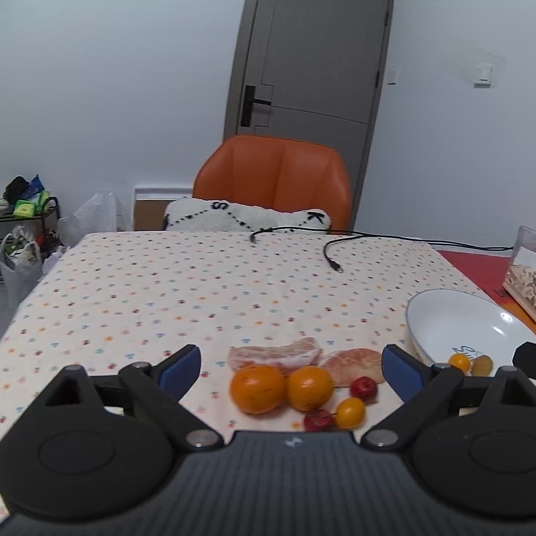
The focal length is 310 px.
Does the large orange located at (255,386) measure wider than 2 cm across? (yes/no) Answer: yes
